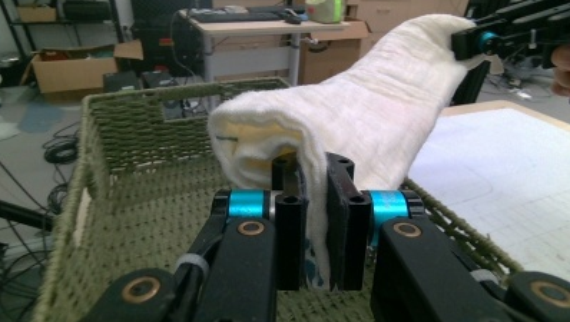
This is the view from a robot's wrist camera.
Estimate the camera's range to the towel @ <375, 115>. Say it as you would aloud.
Twenty centimetres
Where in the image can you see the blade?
Can't see any blade
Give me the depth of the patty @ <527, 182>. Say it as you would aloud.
No patty in view
